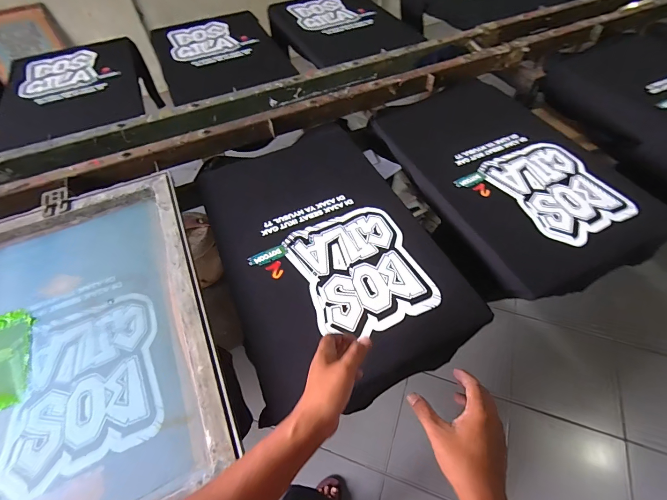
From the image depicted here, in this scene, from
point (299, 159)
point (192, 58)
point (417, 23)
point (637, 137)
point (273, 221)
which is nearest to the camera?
point (273, 221)

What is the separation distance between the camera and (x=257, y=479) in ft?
1.10

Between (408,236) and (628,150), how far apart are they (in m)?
0.79

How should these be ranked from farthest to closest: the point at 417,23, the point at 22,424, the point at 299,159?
the point at 417,23 → the point at 299,159 → the point at 22,424

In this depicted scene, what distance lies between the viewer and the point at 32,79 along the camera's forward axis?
1.09 metres

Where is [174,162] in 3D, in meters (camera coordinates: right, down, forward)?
(-0.397, -0.219, 0.846)

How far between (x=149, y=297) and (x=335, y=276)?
344mm

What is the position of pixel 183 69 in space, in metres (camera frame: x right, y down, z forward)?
(-0.500, -0.602, 1.135)

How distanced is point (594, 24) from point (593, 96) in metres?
0.28

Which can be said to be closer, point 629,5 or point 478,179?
point 478,179

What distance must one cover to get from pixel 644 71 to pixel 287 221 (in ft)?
3.54

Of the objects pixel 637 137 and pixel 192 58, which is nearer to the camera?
pixel 637 137

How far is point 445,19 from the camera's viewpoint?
1450 mm

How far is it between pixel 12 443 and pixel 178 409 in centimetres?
22.7

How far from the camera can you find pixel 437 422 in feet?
1.26

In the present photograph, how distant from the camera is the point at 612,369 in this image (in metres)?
1.35

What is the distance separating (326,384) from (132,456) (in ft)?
1.06

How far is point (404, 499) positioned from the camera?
1176mm

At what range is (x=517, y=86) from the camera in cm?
113.5

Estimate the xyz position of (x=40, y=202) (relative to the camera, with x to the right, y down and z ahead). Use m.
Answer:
(-0.645, -0.104, 0.746)

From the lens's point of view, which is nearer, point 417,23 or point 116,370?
point 116,370

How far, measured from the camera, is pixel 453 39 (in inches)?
42.28

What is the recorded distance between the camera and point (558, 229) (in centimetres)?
68.7
